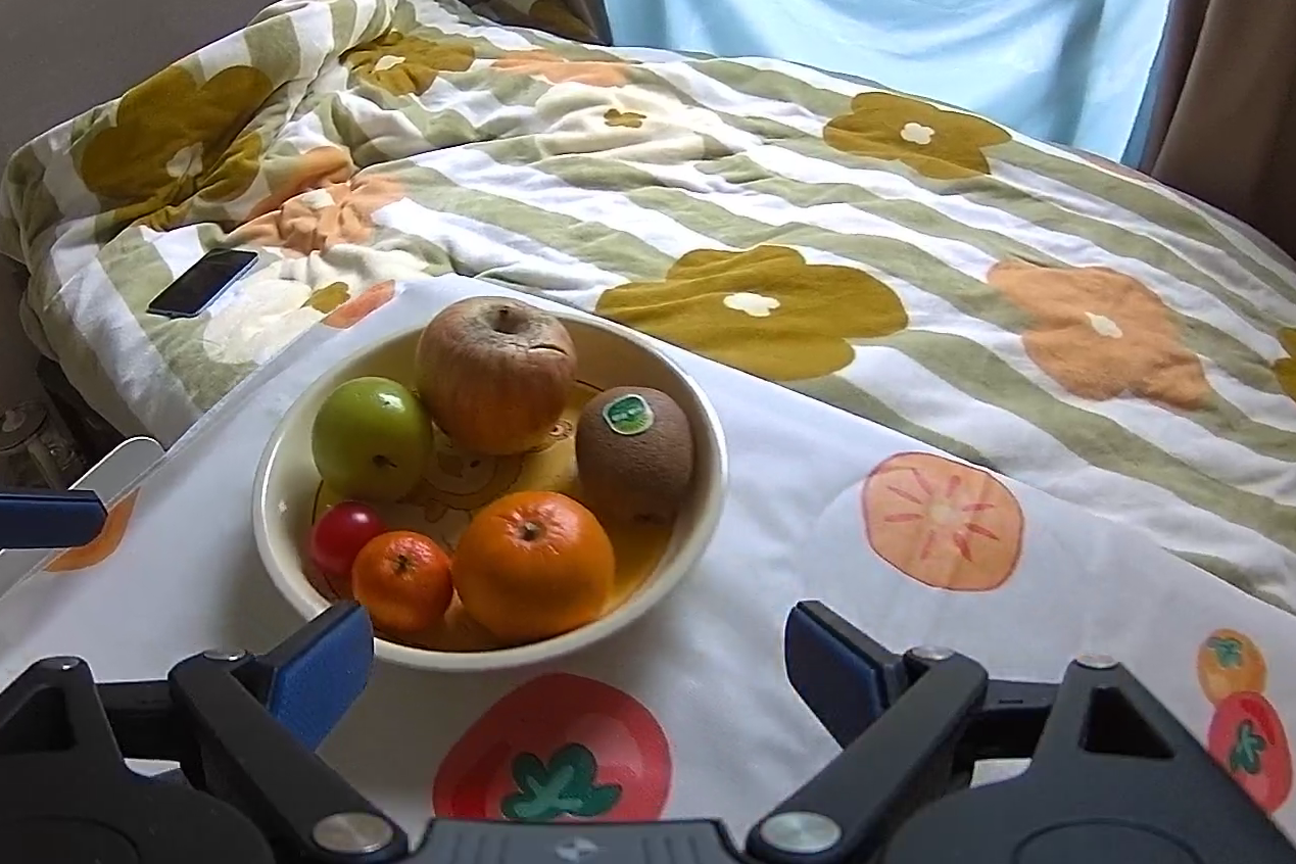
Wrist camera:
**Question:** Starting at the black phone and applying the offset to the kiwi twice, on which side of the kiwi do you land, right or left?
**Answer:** Right

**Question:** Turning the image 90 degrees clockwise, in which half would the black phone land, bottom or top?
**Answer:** Top

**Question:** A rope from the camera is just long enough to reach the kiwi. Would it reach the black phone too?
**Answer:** No

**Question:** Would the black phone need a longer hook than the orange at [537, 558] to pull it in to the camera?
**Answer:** Yes

